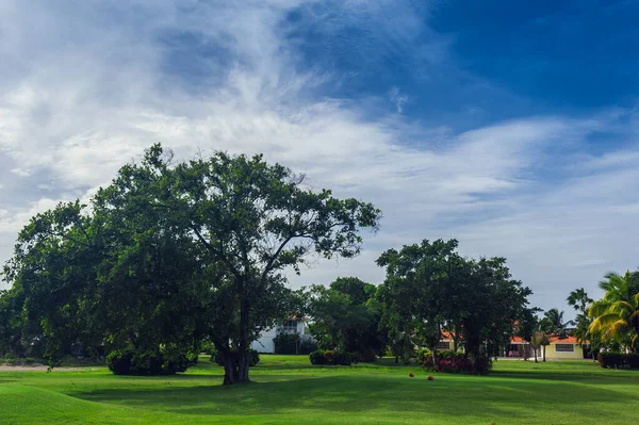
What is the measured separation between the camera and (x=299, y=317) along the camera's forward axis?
125 ft

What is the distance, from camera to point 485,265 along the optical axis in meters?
45.6

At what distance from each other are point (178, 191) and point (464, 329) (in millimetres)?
24380

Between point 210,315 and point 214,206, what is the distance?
531cm

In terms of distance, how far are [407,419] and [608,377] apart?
105 feet

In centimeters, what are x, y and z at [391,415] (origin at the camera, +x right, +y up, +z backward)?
(207, -587, -1828)

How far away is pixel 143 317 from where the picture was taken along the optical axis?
30375 mm

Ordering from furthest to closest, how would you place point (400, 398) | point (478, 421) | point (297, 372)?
point (297, 372), point (400, 398), point (478, 421)

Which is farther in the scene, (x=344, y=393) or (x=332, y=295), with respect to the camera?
(x=332, y=295)

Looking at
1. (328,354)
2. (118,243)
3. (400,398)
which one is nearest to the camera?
(400,398)

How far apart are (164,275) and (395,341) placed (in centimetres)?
4031

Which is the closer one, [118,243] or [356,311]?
[118,243]

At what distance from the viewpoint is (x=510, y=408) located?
20.0m

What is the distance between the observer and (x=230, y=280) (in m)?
33.0

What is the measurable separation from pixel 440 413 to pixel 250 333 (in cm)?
1626

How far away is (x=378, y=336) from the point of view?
7075 centimetres

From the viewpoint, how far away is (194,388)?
30.2 meters

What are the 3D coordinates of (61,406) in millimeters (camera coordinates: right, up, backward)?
(-7563, -5676, -18547)

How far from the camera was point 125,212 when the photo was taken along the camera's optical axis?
31188 mm

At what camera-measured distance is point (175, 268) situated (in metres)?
30.2

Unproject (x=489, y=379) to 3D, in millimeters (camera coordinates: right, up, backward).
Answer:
(8461, -8328, -31547)

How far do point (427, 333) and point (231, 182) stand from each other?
71.0 ft

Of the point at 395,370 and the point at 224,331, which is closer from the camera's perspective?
the point at 224,331
